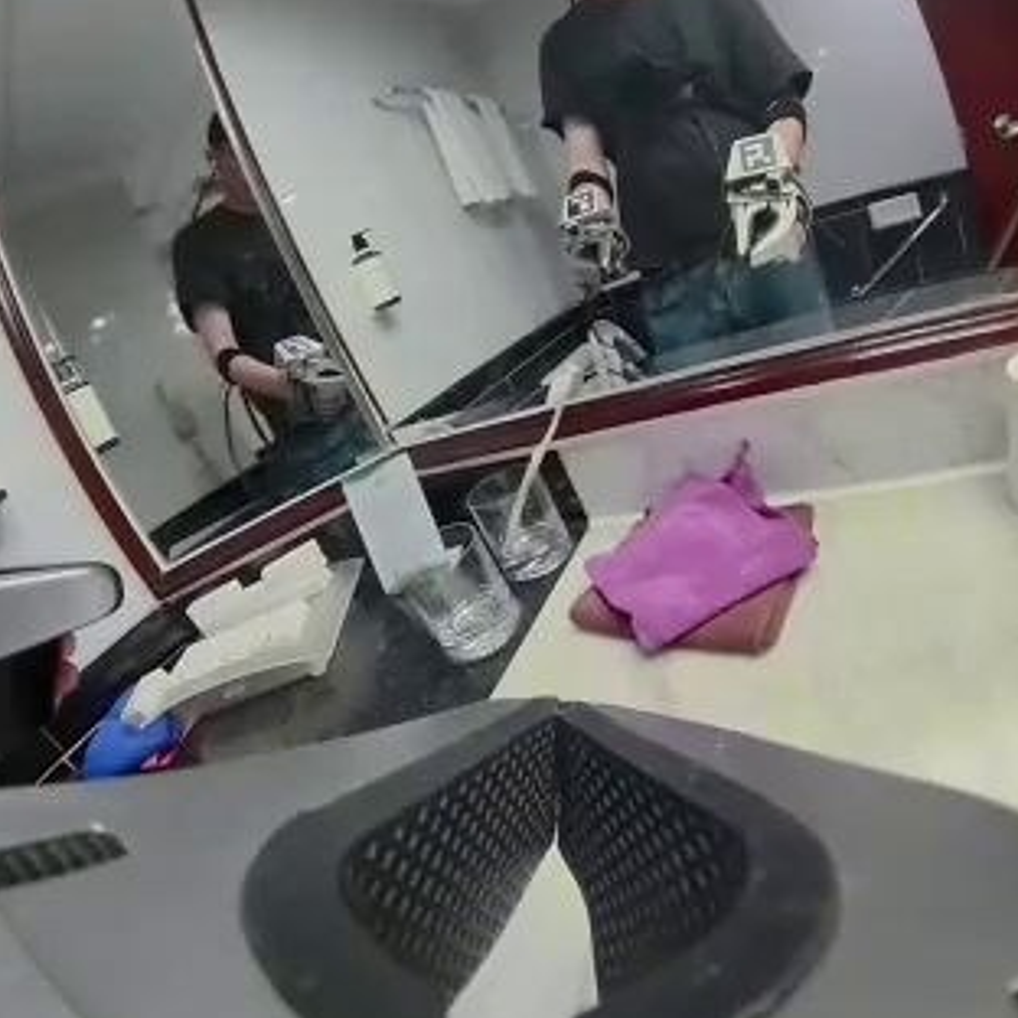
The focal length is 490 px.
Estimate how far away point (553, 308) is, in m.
1.671
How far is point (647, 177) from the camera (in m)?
0.874
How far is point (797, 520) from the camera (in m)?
0.362
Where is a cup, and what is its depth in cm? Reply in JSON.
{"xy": [461, 595], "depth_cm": 38.0}
